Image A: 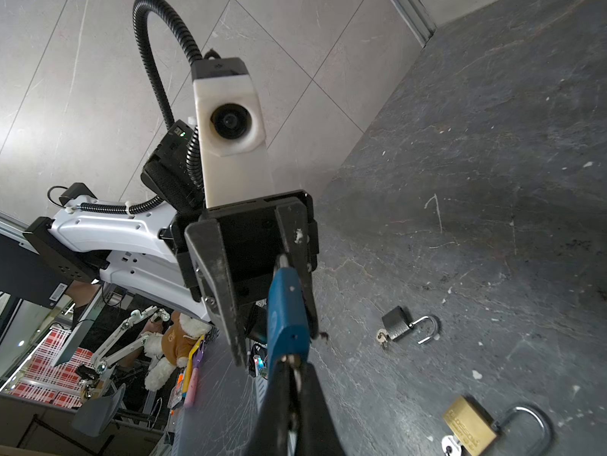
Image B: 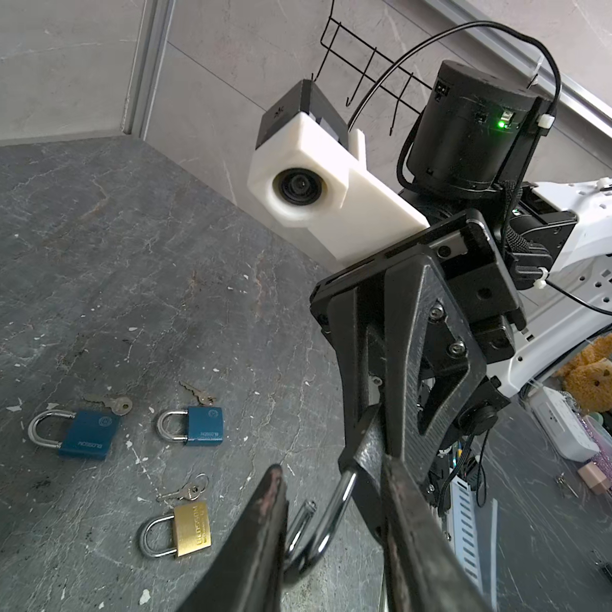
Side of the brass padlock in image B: left.
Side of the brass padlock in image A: right.
